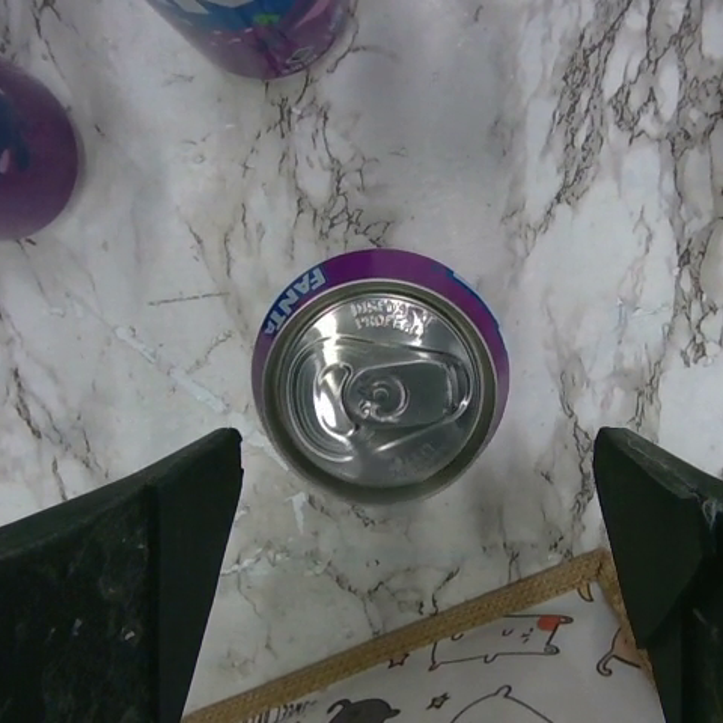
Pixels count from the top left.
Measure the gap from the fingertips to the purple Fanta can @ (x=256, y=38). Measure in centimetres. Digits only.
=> 12.8
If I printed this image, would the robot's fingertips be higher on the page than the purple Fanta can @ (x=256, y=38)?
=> no
